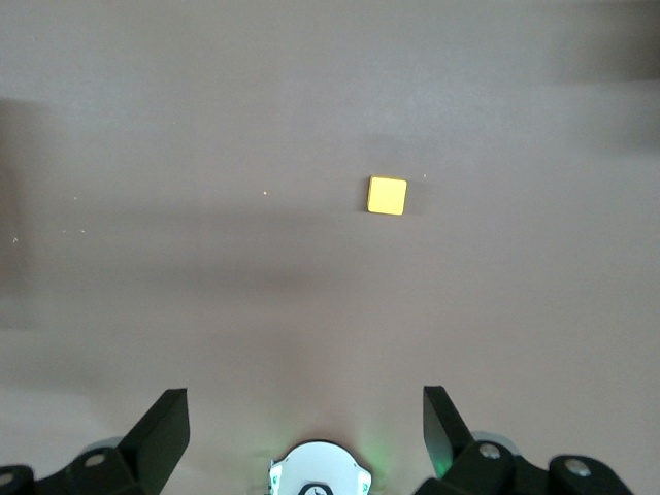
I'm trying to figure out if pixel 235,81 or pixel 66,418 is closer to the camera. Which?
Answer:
Closer: pixel 235,81
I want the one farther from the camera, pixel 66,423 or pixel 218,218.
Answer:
Pixel 66,423.
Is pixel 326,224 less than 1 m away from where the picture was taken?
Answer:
Yes.
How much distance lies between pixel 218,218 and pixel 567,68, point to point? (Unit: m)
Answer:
About 0.564 m apart.
